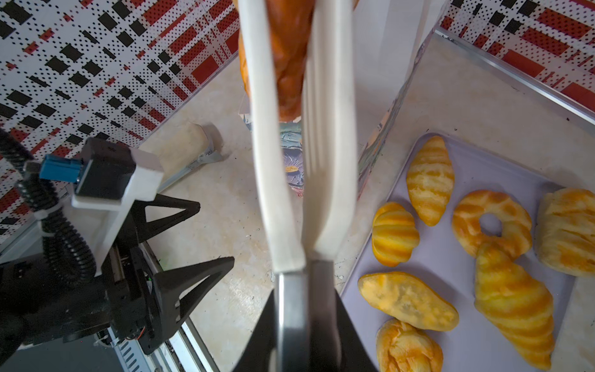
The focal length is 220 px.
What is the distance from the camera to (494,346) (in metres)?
0.307

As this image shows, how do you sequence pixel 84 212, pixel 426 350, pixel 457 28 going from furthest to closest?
1. pixel 457 28
2. pixel 426 350
3. pixel 84 212

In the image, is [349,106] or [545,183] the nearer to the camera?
[349,106]

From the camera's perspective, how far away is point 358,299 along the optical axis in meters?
0.353

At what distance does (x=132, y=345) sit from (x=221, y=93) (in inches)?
19.51

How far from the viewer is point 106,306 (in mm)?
175

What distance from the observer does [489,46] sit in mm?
431

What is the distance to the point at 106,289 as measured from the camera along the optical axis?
168 millimetres

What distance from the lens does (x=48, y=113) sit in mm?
407

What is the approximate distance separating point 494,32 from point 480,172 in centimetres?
27.5

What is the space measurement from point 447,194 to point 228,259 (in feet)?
1.076

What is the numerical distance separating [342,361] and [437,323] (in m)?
0.314

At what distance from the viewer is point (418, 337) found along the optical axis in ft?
0.943

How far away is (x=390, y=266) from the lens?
339 mm

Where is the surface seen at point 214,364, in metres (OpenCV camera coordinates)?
(-0.140, 0.280, 0.371)

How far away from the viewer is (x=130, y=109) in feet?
1.633

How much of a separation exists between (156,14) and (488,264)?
68.6 centimetres

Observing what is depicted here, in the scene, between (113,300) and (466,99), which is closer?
(113,300)

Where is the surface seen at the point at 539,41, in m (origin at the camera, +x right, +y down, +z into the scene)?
(0.433, -0.243, 0.372)

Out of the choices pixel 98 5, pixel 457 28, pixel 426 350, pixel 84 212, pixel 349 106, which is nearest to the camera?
pixel 349 106

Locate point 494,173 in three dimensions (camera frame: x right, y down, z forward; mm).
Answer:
(331, -20, 358)

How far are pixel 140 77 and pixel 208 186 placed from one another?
0.273 meters
